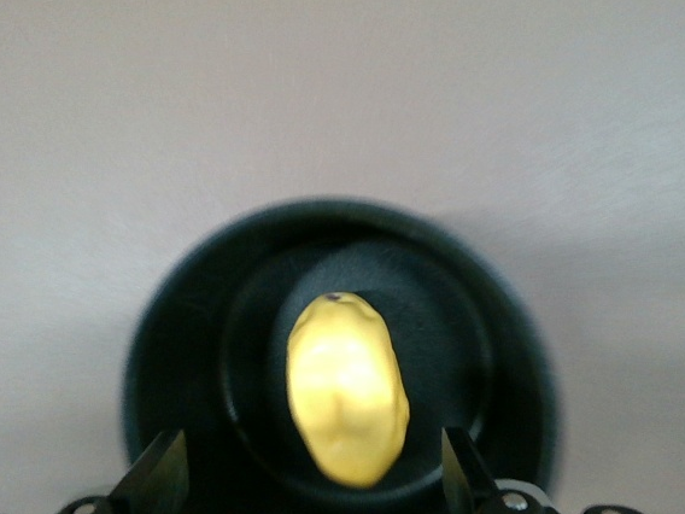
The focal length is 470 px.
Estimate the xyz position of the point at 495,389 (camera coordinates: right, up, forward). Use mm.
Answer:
(79, -69, 239)

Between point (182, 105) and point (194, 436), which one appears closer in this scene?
point (194, 436)

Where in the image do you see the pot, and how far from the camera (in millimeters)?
[174, 340], 207 millimeters

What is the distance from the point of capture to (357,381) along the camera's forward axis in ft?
0.638

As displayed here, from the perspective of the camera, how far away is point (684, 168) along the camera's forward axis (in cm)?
23.5

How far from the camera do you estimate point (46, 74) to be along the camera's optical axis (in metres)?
0.287

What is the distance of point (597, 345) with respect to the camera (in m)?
0.239

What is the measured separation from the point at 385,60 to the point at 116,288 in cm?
20.4

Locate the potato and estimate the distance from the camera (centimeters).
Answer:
(345, 389), 19.5 centimeters

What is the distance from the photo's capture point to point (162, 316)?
0.189 m

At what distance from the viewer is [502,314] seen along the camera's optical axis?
178 millimetres

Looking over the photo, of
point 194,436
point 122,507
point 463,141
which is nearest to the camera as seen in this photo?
point 122,507

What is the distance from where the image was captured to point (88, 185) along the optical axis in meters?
0.282

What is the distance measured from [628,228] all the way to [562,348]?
7.0 centimetres

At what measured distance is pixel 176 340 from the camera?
0.209 meters

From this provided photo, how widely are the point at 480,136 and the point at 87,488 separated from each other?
0.311 metres

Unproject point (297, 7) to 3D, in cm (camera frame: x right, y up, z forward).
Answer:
(-2.5, 14.0, 26.5)

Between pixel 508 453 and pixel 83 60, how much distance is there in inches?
12.53

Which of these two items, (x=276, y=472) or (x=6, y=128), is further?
(x=6, y=128)
